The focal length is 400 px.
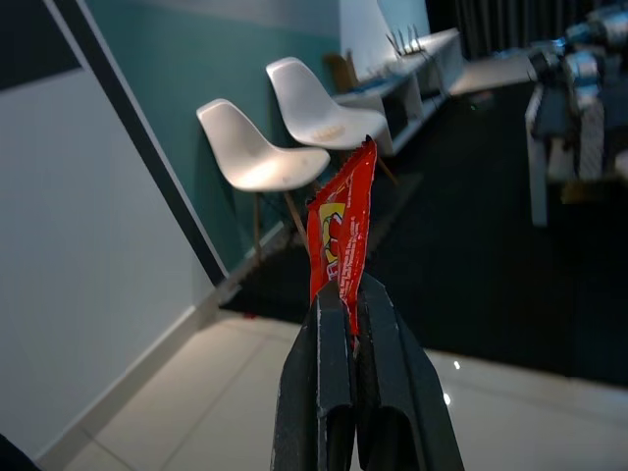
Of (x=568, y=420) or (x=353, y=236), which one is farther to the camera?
(x=568, y=420)

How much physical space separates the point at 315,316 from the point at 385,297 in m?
0.02

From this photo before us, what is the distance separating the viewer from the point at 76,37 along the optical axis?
114.5cm

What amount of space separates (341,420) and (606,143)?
1270mm

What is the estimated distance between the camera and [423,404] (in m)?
0.07

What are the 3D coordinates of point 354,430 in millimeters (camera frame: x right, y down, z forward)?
(7, 36, 71)

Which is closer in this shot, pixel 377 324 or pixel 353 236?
pixel 377 324

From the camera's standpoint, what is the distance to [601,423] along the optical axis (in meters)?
0.86

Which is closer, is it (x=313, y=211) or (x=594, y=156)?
(x=313, y=211)

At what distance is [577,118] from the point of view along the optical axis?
106.8 centimetres

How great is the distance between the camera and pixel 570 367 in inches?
37.91

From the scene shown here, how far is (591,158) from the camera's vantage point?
1003mm

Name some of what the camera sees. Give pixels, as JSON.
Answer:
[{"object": "red snack wrapper", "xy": [342, 236]}]

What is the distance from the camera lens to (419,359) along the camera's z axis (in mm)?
76

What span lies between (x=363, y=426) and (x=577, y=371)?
1.12 meters

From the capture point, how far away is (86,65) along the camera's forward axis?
3.856 feet

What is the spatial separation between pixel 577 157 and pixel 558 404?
62.2 cm

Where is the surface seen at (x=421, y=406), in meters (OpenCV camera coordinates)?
(0.018, 0.030, 0.067)
